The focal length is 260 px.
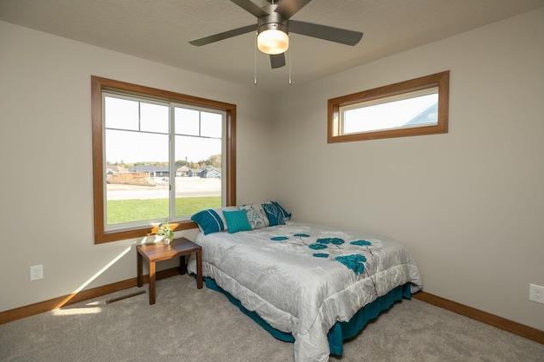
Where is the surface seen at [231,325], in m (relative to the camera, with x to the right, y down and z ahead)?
(-0.34, 1.23, 2.24)

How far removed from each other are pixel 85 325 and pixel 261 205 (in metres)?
2.23

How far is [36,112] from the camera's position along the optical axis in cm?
242

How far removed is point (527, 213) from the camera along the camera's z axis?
209 cm

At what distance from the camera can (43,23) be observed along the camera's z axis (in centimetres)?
229

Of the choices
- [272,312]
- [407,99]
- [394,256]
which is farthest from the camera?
[407,99]

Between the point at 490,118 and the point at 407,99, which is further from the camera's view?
the point at 407,99

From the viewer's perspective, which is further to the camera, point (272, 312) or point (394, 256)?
point (394, 256)

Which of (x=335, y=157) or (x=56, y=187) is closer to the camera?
(x=56, y=187)

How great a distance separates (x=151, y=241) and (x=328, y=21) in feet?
9.69

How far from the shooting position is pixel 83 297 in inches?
105

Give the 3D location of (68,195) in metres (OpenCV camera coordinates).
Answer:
(-1.99, 0.14, 2.59)

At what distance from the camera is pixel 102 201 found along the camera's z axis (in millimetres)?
2793

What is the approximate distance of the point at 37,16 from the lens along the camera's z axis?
2.19 m

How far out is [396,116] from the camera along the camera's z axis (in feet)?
9.83

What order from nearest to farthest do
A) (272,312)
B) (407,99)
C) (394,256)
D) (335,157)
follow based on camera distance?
1. (272,312)
2. (394,256)
3. (407,99)
4. (335,157)

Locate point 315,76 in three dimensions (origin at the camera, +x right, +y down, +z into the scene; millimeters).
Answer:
(582, -1406, 3542)

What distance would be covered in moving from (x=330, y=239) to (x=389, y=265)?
2.03 ft

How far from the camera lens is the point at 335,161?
346 centimetres

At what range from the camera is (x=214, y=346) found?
1.97 m

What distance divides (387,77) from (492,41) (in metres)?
0.91

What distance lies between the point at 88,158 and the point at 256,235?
192cm

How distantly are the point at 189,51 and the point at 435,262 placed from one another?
3.35 m
